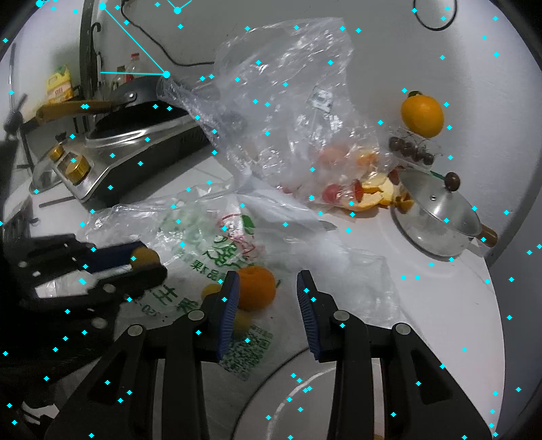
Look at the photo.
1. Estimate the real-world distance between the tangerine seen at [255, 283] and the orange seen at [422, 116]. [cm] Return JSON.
{"result_cm": 40.7}
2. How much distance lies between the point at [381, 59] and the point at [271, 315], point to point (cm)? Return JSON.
{"result_cm": 55.4}
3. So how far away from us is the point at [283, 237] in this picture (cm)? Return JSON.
{"result_cm": 20.1}
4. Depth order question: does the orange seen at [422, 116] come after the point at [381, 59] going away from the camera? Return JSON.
{"result": false}
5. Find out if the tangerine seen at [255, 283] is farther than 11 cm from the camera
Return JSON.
{"result": true}
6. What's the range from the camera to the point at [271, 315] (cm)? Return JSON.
{"result_cm": 17.2}
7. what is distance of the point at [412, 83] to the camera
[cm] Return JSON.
{"result_cm": 32.6}
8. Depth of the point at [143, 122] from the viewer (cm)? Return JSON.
{"result_cm": 29.2}
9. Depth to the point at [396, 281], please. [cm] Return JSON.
{"result_cm": 20.4}
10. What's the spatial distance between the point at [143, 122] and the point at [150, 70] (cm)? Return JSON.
{"result_cm": 47.0}
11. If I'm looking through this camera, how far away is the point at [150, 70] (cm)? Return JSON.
{"result_cm": 51.2}
